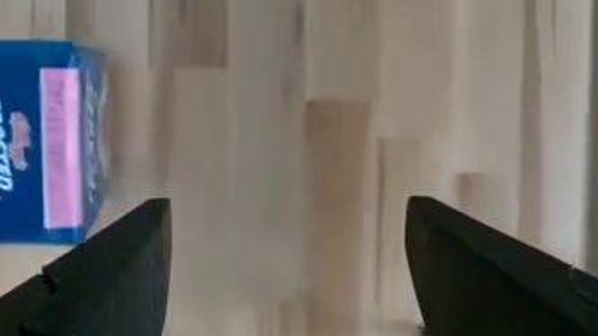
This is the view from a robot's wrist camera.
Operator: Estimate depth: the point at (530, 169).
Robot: I'd say 14.7 inches.
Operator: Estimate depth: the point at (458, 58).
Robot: I'd say 13.9 inches.
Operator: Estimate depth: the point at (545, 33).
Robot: I'd say 14.2 inches.
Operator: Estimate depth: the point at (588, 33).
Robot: I'd say 14.5 inches.
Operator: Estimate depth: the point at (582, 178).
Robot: I'd say 15.0 inches.
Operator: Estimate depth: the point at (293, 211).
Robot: I'd say 13.5 inches.
